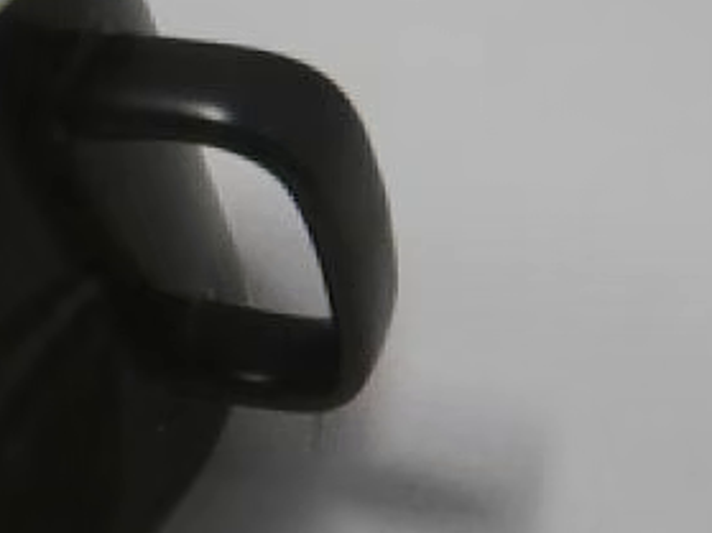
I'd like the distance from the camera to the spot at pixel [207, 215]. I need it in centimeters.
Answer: 17.8
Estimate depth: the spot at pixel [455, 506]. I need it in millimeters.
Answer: 182
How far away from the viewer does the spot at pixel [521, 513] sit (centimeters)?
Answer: 18.0
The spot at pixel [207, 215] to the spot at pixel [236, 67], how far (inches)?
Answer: 1.8
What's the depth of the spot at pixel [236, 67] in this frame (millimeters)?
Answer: 136
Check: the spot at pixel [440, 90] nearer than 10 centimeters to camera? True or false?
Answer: false
